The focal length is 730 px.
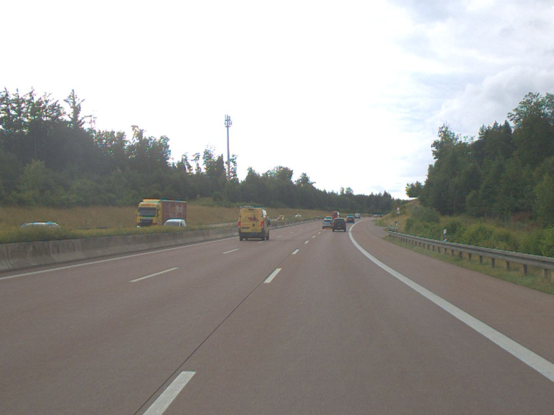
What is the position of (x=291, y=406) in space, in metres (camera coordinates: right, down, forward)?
(0.12, 1.60, 6.18)

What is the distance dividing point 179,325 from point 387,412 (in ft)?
18.4

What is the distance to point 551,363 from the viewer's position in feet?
26.0

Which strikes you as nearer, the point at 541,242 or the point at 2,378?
the point at 2,378

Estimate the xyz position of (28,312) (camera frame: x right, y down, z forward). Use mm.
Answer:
(-4222, 1713, 12864)

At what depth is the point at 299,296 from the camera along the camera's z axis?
15377 mm

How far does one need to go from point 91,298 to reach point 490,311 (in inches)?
309

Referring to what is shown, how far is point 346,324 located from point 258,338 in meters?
1.82

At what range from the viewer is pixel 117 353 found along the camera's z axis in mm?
8646

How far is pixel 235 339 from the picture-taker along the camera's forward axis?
9742mm

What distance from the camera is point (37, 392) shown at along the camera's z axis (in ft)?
22.2

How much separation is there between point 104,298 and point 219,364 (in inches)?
303

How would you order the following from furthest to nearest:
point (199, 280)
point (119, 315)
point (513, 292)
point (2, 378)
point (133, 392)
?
point (199, 280), point (513, 292), point (119, 315), point (2, 378), point (133, 392)

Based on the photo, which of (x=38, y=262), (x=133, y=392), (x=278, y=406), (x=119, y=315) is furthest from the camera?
(x=38, y=262)

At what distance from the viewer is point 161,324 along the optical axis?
11.2m

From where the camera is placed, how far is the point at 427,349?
29.0ft

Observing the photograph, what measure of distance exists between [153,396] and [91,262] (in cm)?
2229

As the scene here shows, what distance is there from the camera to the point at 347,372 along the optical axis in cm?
748

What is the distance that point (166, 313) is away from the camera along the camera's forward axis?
1269 centimetres

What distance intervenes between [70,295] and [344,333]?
24.4ft

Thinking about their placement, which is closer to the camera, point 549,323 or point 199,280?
point 549,323

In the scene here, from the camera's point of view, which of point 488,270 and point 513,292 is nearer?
point 513,292

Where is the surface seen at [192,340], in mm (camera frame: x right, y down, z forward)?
(-1096, 1658, 9671)
